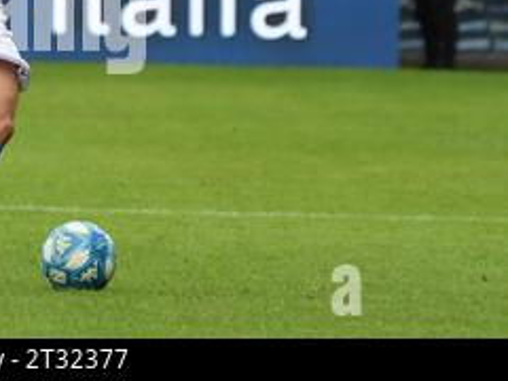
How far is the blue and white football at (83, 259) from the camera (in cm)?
922.7
